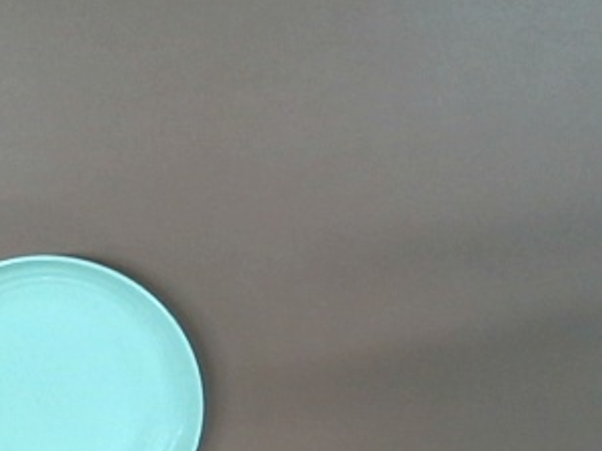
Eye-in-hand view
How far does the spot at pixel (x=199, y=221) lie from the point of view of this shot?
It's about 50.0 centimetres away.

In this photo, does the spot at pixel (x=275, y=5) lie less than 20 centimetres from the point the shot was taken from?
no

Report the depth value at the spot at pixel (x=302, y=211).
About 51.2 centimetres.

